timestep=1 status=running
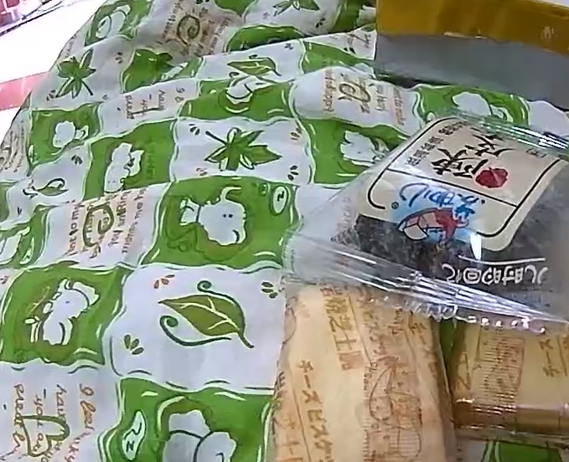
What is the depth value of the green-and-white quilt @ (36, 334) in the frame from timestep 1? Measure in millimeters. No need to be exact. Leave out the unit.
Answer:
134
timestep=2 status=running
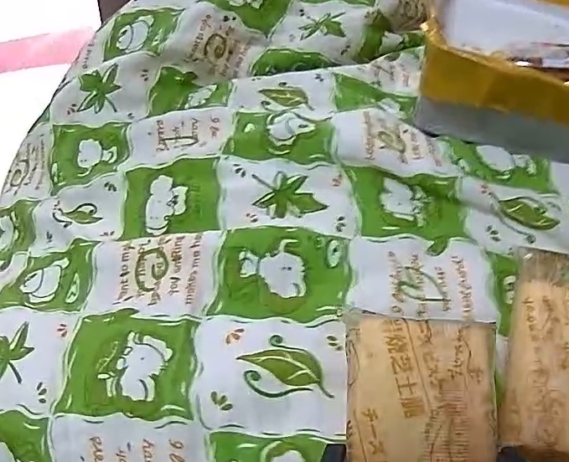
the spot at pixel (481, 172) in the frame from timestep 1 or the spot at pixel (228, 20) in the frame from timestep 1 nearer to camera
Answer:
spot at pixel (481, 172) in the frame from timestep 1
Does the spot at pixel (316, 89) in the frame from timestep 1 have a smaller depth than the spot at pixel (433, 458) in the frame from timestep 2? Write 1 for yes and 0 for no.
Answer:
0
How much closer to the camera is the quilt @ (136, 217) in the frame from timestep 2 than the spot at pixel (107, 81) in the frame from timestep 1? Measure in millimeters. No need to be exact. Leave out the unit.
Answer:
41
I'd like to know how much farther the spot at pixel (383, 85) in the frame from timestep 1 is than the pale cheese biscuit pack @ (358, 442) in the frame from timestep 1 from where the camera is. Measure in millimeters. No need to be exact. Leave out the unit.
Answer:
113
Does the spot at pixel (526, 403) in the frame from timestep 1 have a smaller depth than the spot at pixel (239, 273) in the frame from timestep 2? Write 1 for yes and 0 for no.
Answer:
1
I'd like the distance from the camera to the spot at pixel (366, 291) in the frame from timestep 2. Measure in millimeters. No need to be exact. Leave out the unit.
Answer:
165
